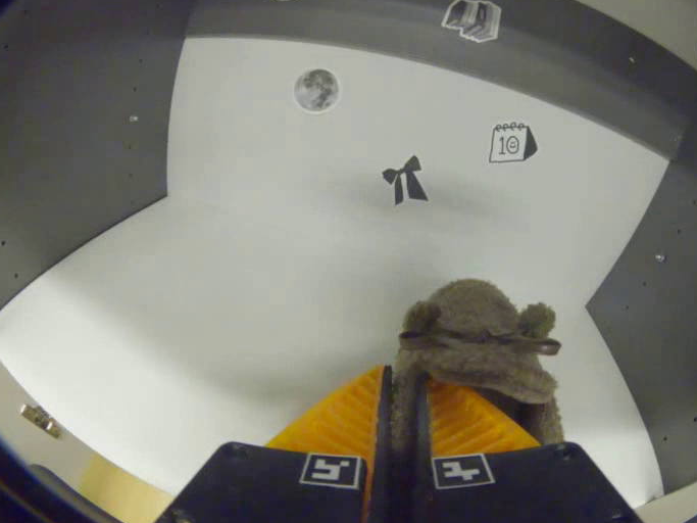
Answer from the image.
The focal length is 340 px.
I need to know: is the spot at x=251, y=93 nearer the camera than the spot at x=245, y=374 is?
No
Say the depth of the spot at x=194, y=315. No need to be exact.
0.21m
What is the depth value of the spot at x=310, y=113? No need to be exact.
0.24m
For the log: distance between the spot at x=605, y=430 and the spot at x=245, y=374? No need to be exact.
0.25m
What is the depth value of the spot at x=605, y=430? No need to be exact.
0.15m
Let me know the depth of the spot at x=378, y=119. No need to be exact.
0.23m
What's the camera depth reading for the spot at x=525, y=231? No need to be exact.
0.26m
